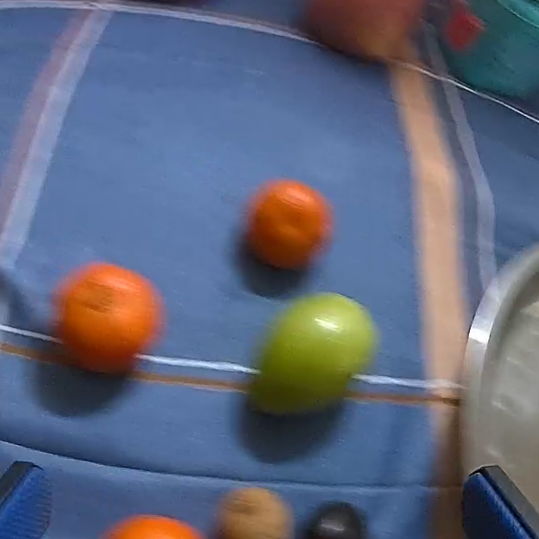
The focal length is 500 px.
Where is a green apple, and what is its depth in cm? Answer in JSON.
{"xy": [321, 340], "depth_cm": 17.5}
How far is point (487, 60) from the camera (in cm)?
29.0
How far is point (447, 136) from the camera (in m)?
0.27
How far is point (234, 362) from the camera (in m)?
0.20
